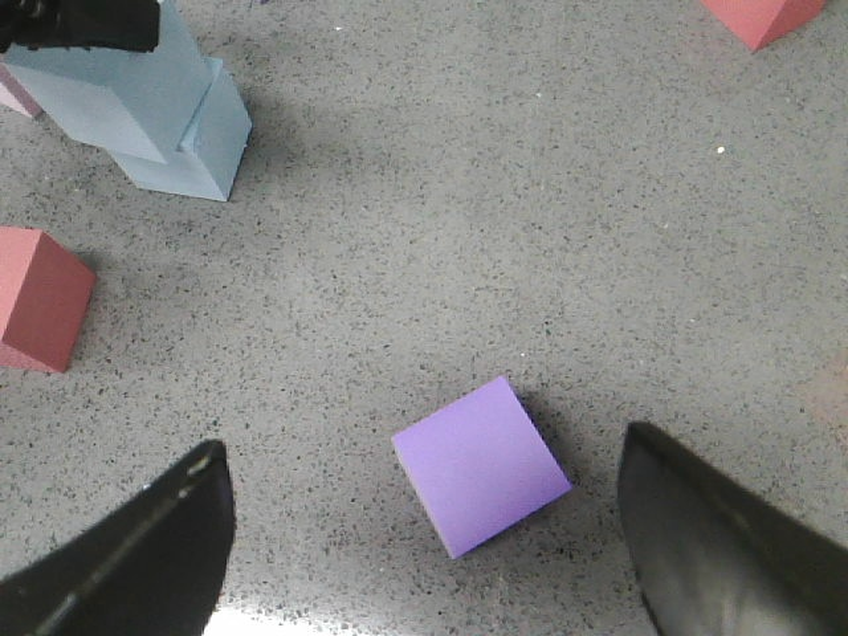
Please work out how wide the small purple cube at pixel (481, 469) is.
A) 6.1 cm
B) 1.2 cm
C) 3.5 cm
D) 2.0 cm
A) 6.1 cm

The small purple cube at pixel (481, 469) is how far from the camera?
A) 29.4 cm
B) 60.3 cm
A) 29.4 cm

